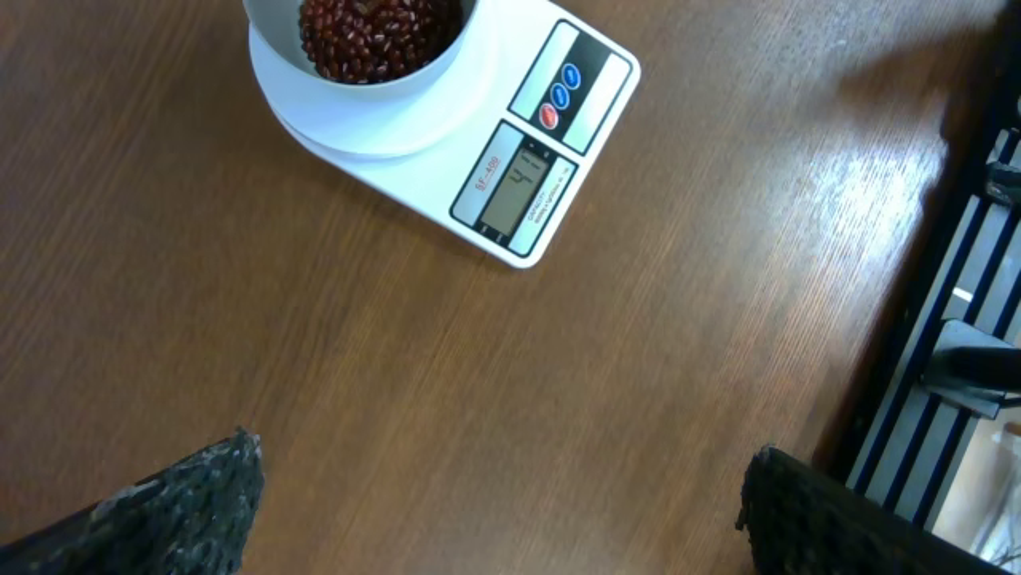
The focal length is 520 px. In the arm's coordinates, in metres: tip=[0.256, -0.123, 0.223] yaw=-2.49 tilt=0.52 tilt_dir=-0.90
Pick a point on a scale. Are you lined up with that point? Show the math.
Scale: at (476, 149)
Where the gripper would land: (513, 365)
Gap right in the picture ~ -0.023 m
Gap up in the picture ~ 0.132 m
Picture right, in the arm's axes = (cos(yaw), sin(yaw)) = (cos(-2.49), sin(-2.49)) = (-0.795, -0.606)
Picture up, in the arm's axes = (-sin(yaw), cos(yaw)) = (0.606, -0.795)
Move = gap right * picture right + gap up * picture up = -0.023 * (-0.795, -0.606) + 0.132 * (0.606, -0.795) = (0.098, -0.091) m
Goal = tip + move = (0.256, -0.123) + (0.098, -0.091) = (0.354, -0.214) m
Distance to move = sqrt(0.098**2 + (-0.091)**2) = 0.134 m
Lined up (within 0.02 m)? 0.134 >= 0.02, so no
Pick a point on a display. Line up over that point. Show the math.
Display: at (527, 173)
Where the gripper would land: (513, 365)
Gap right in the picture ~ 0.008 m
Gap up in the picture ~ 0.119 m
Picture right, in the arm's axes = (cos(yaw), sin(yaw)) = (cos(-2.49), sin(-2.49)) = (-0.795, -0.606)
Picture up, in the arm's axes = (-sin(yaw), cos(yaw)) = (0.606, -0.795)
Move = gap right * picture right + gap up * picture up = 0.008 * (-0.795, -0.606) + 0.119 * (0.606, -0.795) = (0.066, -0.099) m
Goal = tip + move = (0.256, -0.123) + (0.066, -0.099) = (0.322, -0.222) m
Distance to move = sqrt(0.066**2 + (-0.099)**2) = 0.119 m
Lined up before the move (within 0.02 m)? 0.119 >= 0.02, so no
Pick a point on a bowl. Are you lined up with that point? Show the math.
Bowl: at (281, 32)
Where the gripper would land: (513, 365)
Gap right in the picture ~ -0.124 m
Gap up in the picture ~ 0.180 m
Picture right, in the arm's axes = (cos(yaw), sin(yaw)) = (cos(-2.49), sin(-2.49)) = (-0.795, -0.606)
Picture up, in the arm's axes = (-sin(yaw), cos(yaw)) = (0.606, -0.795)
Move = gap right * picture right + gap up * picture up = -0.124 * (-0.795, -0.606) + 0.180 * (0.606, -0.795) = (0.208, -0.068) m
Goal = tip + move = (0.256, -0.123) + (0.208, -0.068) = (0.464, -0.191) m
Distance to move = sqrt(0.208**2 + (-0.068)**2) = 0.219 m
Lined up (within 0.02 m)? 0.219 >= 0.02, so no
